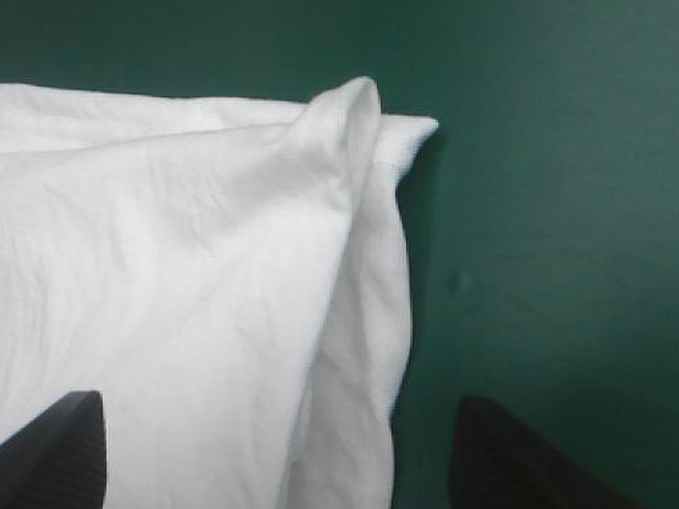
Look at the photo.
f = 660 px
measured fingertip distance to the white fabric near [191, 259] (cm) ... 10.9
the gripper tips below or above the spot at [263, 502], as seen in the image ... above
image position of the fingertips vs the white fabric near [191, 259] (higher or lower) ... lower
